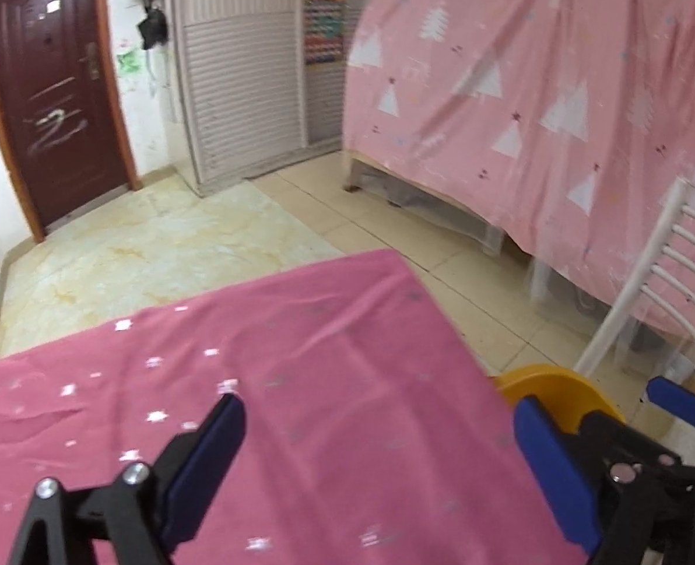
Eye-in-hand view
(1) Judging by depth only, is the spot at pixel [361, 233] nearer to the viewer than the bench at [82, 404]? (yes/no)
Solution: No.
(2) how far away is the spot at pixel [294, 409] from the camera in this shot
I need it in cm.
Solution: ~20.9 centimetres.
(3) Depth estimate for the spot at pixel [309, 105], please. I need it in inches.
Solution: ~85.6 inches.
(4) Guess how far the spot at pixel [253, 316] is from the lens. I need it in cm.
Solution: ~26.5 centimetres.
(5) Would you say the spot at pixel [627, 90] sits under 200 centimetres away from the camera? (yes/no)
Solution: Yes.
